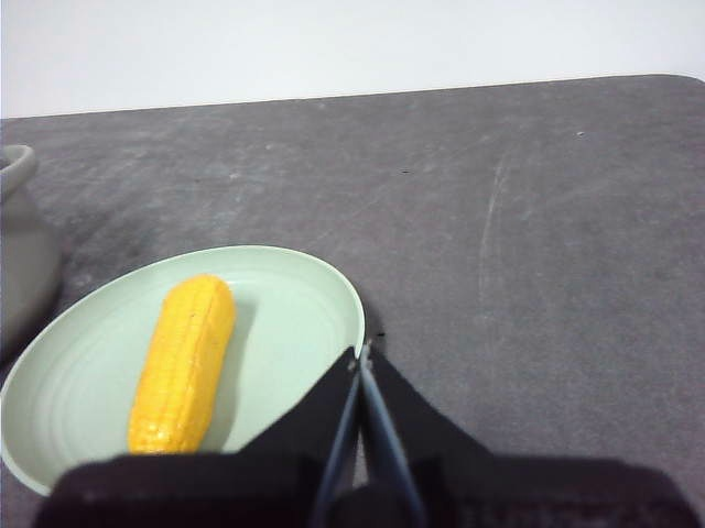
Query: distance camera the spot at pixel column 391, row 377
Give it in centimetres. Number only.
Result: 10.9
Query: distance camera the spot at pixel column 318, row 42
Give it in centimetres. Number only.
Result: 73.3
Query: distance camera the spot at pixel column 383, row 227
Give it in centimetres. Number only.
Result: 42.4
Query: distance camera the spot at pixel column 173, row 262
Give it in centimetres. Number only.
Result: 36.4
